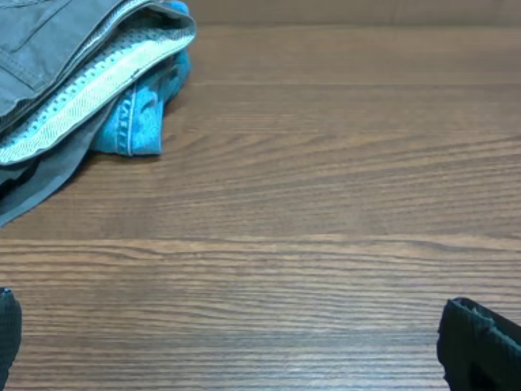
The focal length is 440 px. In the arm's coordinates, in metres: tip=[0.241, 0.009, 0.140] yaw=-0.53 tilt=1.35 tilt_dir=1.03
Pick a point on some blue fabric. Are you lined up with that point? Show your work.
Blue fabric: at (129, 134)
Where the gripper would land, going straight down: below the picture
Error right in the picture: about -0.079 m
Error up in the picture: about 0.238 m
Picture right, in the arm's axes = (cos(yaw), sin(yaw)) = (cos(-0.53), sin(-0.53)) = (0.863, -0.506)
Picture up, in the arm's axes = (-sin(yaw), cos(yaw)) = (0.506, 0.863)
Move = error right * picture right + error up * picture up = -0.079 * (0.863, -0.506) + 0.238 * (0.506, 0.863) = (0.052, 0.245) m
Goal = tip + move = (0.241, 0.009) + (0.052, 0.245) = (0.293, 0.254) m
Length of the move = sqrt(0.052^2 + 0.245^2) = 0.250 m
Lined up (within 0.02 m)? 0.250 >= 0.02, so no
